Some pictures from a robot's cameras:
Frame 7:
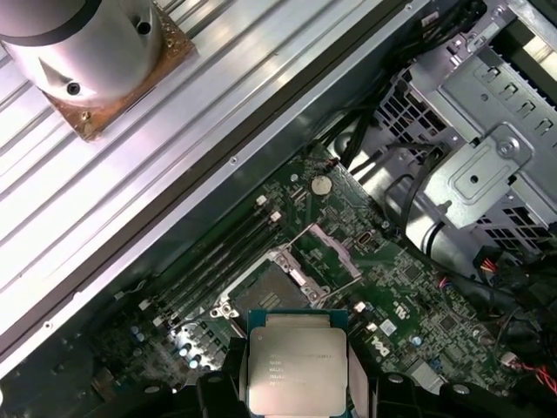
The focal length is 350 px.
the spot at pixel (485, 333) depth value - 32.8 centimeters
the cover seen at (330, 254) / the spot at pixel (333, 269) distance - 1.5 centimeters
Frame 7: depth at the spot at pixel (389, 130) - 35.3 centimeters
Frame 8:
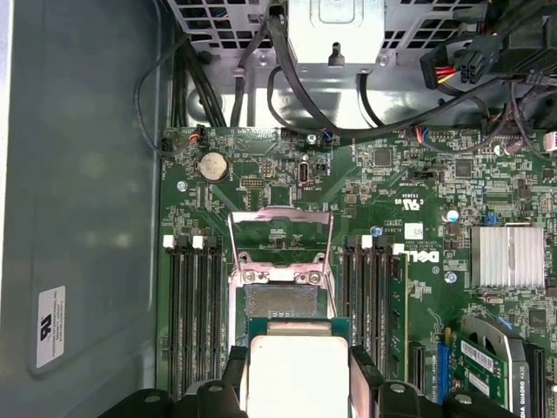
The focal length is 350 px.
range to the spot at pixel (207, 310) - 24.7 centimeters
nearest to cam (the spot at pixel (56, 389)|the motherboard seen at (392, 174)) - The spot at pixel (56, 389)
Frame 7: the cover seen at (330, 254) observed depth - 33.7 centimeters
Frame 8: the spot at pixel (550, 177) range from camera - 24.4 centimeters
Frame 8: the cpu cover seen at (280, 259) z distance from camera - 24.9 centimeters
